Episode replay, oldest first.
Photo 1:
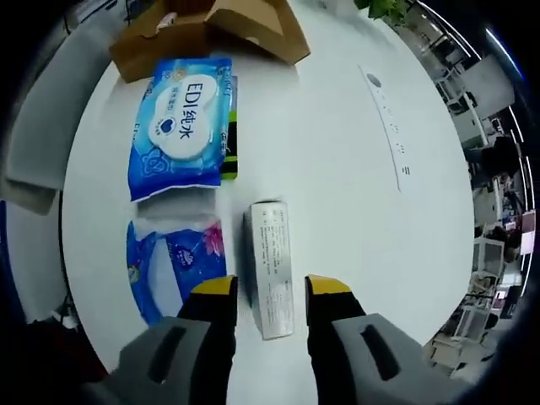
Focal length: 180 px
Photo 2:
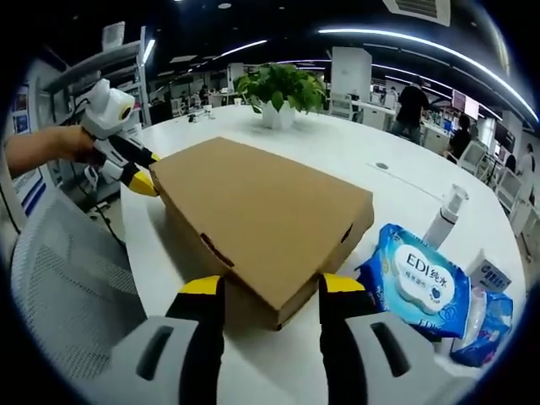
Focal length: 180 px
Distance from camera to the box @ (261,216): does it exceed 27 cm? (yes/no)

no

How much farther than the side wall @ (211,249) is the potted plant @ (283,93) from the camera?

The difference in camera distance, the potted plant @ (283,93) minus the side wall @ (211,249), is 45.4 cm.

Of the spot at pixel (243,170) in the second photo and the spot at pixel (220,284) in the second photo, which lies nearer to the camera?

Measured from the camera, the closer of the spot at pixel (243,170) in the second photo and the spot at pixel (220,284) in the second photo is the spot at pixel (220,284) in the second photo.

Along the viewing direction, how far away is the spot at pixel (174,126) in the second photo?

Seen from the camera, the spot at pixel (174,126) in the second photo lies at a depth of 100.0 cm.

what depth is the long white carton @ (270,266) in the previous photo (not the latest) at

The picture puts the long white carton @ (270,266) in the previous photo (not the latest) at a depth of 12.5 cm.

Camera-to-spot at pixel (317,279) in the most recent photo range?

The spot at pixel (317,279) in the most recent photo sits 10.9 cm from the camera.

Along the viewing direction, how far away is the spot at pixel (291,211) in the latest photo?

Along the camera's viewing axis, the spot at pixel (291,211) in the latest photo is 14.6 cm out.

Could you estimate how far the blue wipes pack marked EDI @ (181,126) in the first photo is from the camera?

From the lens, the blue wipes pack marked EDI @ (181,126) in the first photo is about 15.3 cm away.

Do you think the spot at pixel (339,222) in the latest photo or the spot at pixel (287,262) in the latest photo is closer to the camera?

The nearer to the camera, of the spot at pixel (339,222) in the latest photo and the spot at pixel (287,262) in the latest photo, is the spot at pixel (287,262) in the latest photo.

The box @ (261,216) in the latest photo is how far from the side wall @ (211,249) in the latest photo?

A string stretched from the side wall @ (211,249) in the latest photo to the box @ (261,216) in the latest photo would measure 4.8 cm.

